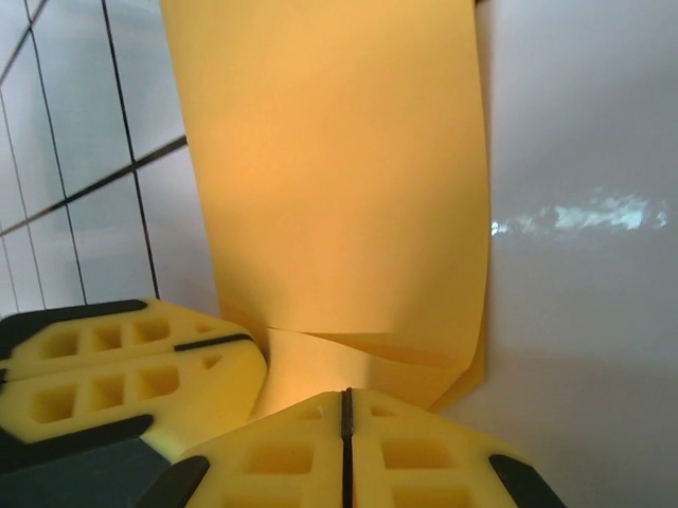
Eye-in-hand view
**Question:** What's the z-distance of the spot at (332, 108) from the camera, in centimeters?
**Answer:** Depth: 10.0 cm.

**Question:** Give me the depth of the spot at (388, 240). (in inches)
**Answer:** 3.7 in or so.

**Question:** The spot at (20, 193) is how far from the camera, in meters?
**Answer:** Close to 0.309 m.

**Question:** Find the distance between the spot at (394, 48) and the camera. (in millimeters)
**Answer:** It's 86 mm away.

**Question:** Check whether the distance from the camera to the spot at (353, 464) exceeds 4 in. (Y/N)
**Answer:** N

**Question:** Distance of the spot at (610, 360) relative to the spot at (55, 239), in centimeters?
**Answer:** Around 30.5 cm, point to point.

